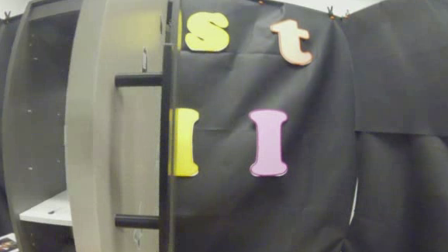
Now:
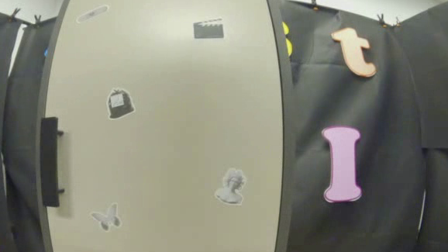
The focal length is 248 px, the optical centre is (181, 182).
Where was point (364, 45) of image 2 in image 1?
[303, 35]
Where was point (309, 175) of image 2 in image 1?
[236, 152]
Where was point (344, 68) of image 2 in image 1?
[278, 57]
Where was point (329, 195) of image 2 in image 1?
[254, 170]
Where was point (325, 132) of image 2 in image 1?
[252, 114]
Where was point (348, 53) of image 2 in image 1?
[284, 43]
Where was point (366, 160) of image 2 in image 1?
[293, 140]
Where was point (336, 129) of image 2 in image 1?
[263, 112]
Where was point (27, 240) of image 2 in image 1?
out of view
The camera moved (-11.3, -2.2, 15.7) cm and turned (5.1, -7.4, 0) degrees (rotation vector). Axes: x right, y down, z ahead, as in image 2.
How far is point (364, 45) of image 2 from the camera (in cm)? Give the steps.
Same point in image 1: (303, 35)
Lens distortion: too large to triangulate
Depth ≈ 71.8 cm
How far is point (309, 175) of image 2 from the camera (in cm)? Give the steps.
Same point in image 1: (236, 152)
Lens distortion: too large to triangulate
Depth ≈ 83.3 cm
